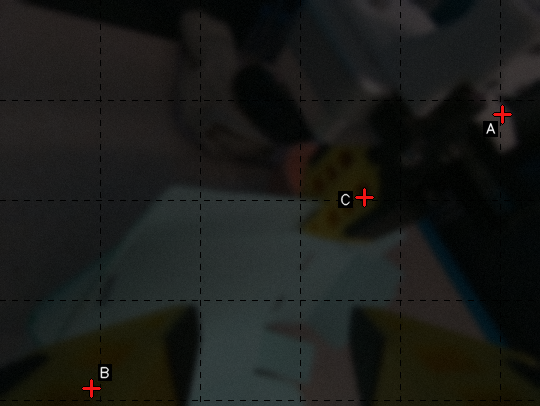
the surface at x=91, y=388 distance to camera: 2.3 inches
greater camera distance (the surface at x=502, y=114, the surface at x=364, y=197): the surface at x=364, y=197
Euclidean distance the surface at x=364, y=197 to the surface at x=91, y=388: 5.2 inches
